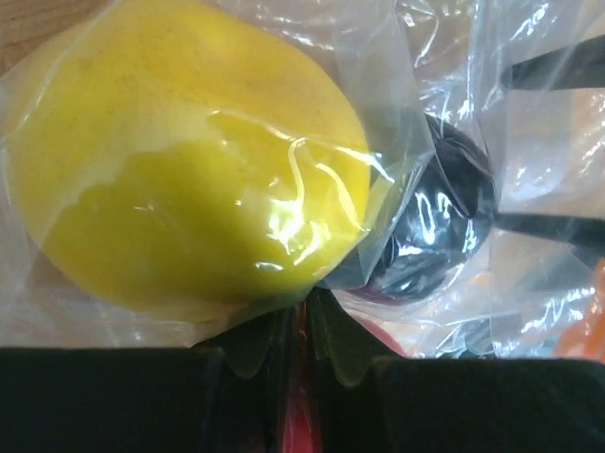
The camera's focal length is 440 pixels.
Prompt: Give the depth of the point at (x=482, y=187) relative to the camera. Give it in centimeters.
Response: I'd say 13.5 cm.

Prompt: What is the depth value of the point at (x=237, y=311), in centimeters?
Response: Roughly 10.3 cm from the viewpoint.

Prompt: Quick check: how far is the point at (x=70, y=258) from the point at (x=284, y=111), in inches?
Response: Around 2.1 in.

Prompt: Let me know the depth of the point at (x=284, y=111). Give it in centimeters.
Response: It's roughly 8.6 cm from the lens.

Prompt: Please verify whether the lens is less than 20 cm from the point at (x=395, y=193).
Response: Yes

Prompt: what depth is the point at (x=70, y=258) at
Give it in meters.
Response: 0.089 m.

